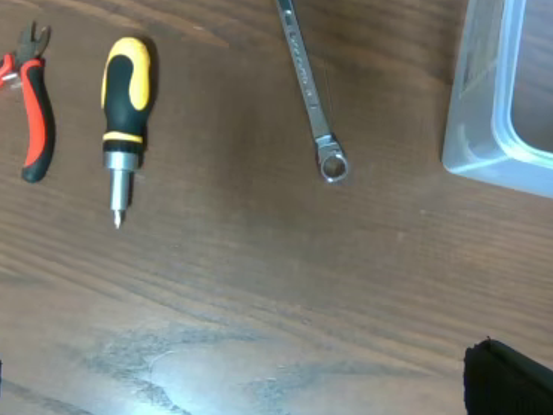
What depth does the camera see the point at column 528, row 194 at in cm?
Depth: 32.7 cm.

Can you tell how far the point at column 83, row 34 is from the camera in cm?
It's 32.0 cm away.

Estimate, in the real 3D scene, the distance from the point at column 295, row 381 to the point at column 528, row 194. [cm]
19.2 cm or so.

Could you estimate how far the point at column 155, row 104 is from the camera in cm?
Maybe 31.7 cm.

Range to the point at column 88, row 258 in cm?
Around 30.3 cm.

